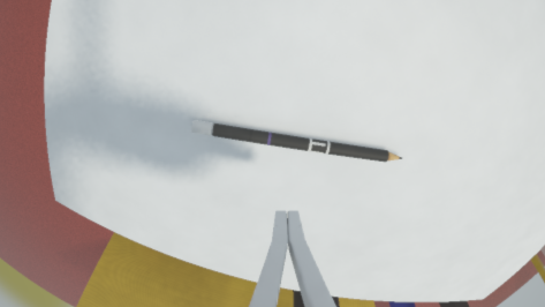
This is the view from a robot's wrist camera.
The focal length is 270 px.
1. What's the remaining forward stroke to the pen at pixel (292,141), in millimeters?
43 millimeters.
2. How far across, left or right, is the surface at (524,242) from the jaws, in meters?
Right by 0.371 meters.
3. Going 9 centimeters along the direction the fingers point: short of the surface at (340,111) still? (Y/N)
N.
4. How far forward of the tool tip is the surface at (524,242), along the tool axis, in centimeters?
3.5 centimeters.
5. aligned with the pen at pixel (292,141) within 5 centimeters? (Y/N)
Y.
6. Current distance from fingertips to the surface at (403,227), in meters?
0.145 meters.
